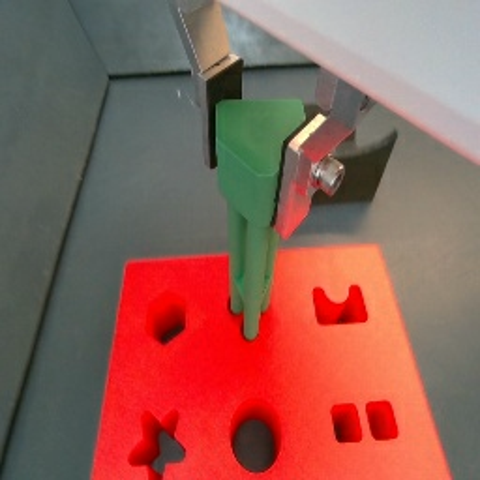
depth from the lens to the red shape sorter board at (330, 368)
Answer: 21.6cm
